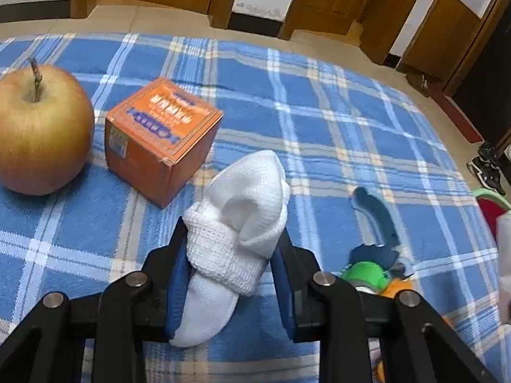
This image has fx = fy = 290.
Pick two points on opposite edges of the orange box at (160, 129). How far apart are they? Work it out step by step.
Physical span: about 6.0 cm
Edges: (123, 179), (189, 93)
Span in the image = sqrt((189 - 123)^2 + (179 - 93)^2) = 108 px
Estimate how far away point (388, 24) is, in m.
1.90
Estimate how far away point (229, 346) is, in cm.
11.1
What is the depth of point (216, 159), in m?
0.19
